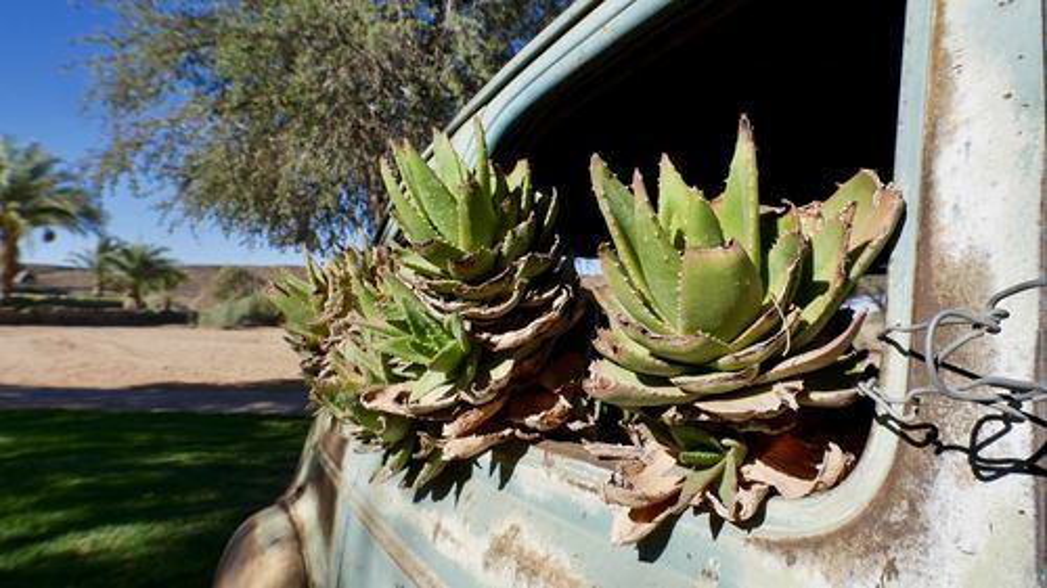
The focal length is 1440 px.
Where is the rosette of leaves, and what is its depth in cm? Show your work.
Pixel: (727, 319)
Endpoints: (622, 536), (861, 172)
Size in the image = sqrt((861 - 622)^2 + (536 - 172)^2) = 435 px
Real size ≈ 40.3 cm
Distance from the camera = focal length * real size / size in the image = 1440 * 40.3 / 435 = 133.4 cm
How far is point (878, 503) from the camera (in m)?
1.22
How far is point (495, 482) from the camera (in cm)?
174.8
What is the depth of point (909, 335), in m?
1.23
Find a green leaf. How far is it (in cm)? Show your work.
Pixel: (742, 197)
Endpoints: (742, 118), (756, 266)
Size in the image = sqrt((756 - 742)^2 + (266 - 118)^2) = 149 px
Real size ≈ 13.9 cm
Distance from the camera = focal length * real size / size in the image = 1440 * 13.9 / 149 = 134.3 cm
